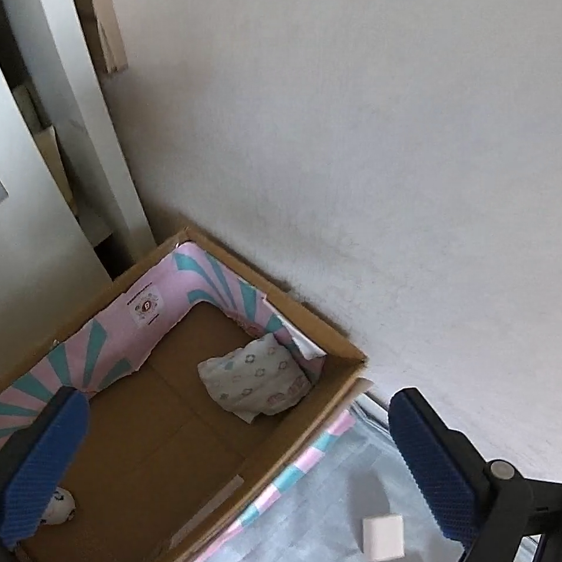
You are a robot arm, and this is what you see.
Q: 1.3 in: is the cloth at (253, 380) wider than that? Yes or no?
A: yes
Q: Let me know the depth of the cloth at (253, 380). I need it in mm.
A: about 277 mm
